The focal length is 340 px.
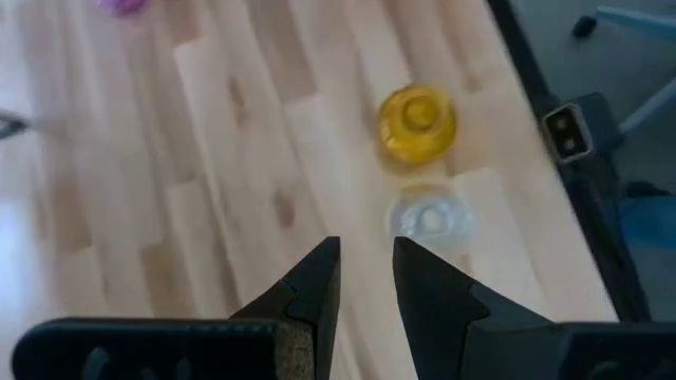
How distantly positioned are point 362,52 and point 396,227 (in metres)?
0.178

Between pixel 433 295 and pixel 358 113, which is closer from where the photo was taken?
pixel 433 295

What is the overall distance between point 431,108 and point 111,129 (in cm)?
32.6

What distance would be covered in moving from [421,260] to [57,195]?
414mm

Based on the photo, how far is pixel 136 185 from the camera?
0.348m

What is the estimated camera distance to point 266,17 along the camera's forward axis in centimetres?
35.8

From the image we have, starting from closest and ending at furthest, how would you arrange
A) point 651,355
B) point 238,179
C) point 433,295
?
point 651,355
point 433,295
point 238,179

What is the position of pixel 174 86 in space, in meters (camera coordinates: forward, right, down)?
(0.358, -0.174, -0.112)

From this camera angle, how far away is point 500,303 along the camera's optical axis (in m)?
0.065

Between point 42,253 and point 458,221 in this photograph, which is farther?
point 42,253

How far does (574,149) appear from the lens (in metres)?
0.278

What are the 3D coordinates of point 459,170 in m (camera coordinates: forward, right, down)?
(0.320, 0.112, -0.021)

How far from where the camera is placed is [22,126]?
367 mm

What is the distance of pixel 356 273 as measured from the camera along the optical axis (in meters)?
0.317

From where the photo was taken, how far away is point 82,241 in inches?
13.59

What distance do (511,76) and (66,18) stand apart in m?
0.482

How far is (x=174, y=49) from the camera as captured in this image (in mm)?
363

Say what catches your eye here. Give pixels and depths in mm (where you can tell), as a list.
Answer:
- clear vase (430, 221)
- amber vase (417, 122): 280 mm
